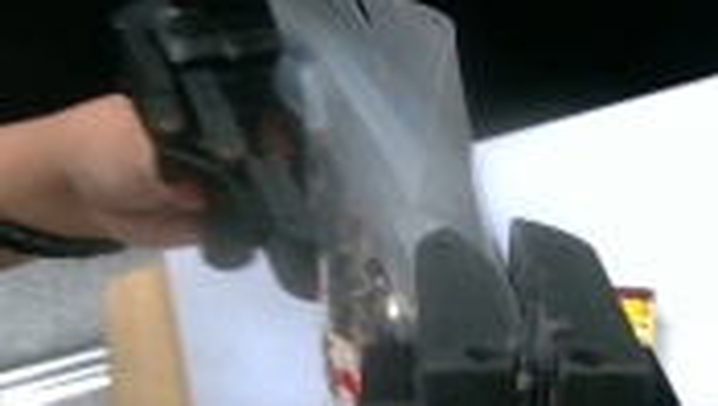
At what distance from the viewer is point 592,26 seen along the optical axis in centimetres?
138.5

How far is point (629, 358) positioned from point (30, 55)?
4.378 feet

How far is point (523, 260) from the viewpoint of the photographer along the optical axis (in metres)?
0.107

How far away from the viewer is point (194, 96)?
0.280 meters

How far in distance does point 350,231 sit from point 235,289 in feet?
1.496

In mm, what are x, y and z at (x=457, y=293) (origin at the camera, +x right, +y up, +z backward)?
(11, -10, -94)

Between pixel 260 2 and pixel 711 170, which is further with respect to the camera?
pixel 711 170

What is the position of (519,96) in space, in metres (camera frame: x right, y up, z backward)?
(0.252, 0.166, -1.401)

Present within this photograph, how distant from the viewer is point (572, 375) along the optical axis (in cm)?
7.7

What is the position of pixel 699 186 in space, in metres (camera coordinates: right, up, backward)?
(0.234, 0.011, -0.601)

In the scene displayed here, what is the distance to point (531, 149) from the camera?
26.56 inches

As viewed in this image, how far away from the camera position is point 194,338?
1.822 feet

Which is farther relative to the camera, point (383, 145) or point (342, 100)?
point (342, 100)

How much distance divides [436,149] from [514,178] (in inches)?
20.68

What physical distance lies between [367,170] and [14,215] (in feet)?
0.999

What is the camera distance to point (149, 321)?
1.976 feet

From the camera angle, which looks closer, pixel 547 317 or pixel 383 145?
pixel 547 317

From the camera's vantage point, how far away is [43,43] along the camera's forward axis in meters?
1.300

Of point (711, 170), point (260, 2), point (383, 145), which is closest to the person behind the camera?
point (383, 145)

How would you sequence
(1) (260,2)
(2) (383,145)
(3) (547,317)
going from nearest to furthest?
(3) (547,317) → (2) (383,145) → (1) (260,2)

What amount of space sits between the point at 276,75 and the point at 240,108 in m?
0.017

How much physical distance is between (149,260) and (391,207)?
1.629 metres

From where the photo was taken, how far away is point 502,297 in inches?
3.69
